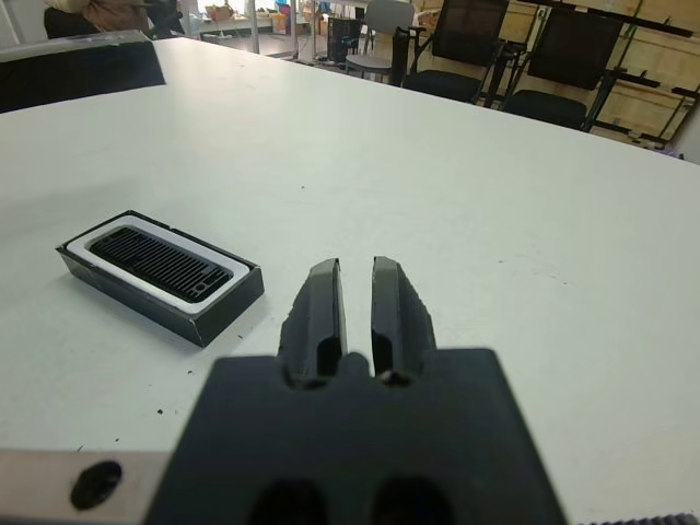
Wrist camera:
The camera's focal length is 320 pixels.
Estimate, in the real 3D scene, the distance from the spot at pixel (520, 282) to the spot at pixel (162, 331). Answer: 9.0 inches.
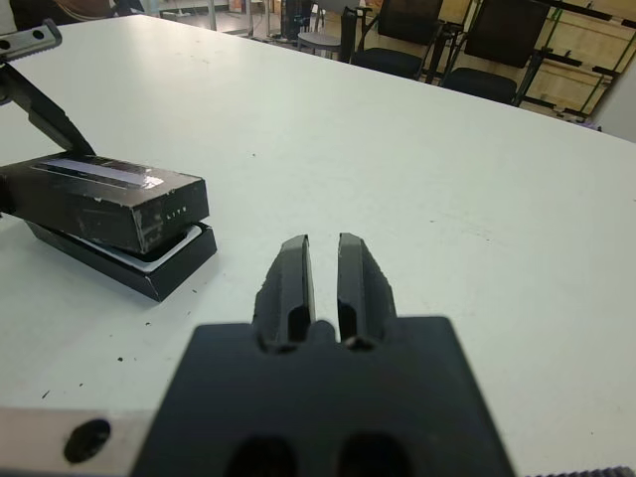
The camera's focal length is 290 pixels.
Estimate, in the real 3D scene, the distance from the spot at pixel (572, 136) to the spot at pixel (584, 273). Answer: 13.1 inches.
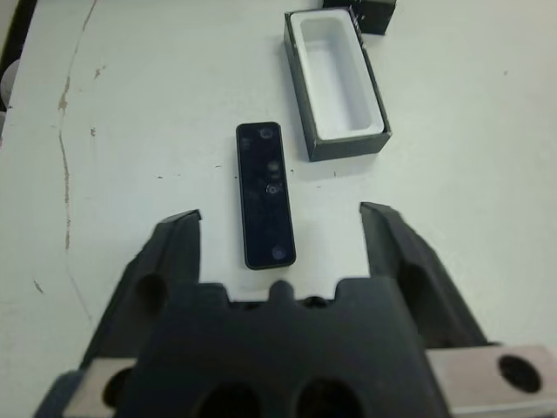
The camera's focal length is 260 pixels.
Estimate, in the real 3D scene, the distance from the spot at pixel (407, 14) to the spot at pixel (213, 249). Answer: 9.8 inches.
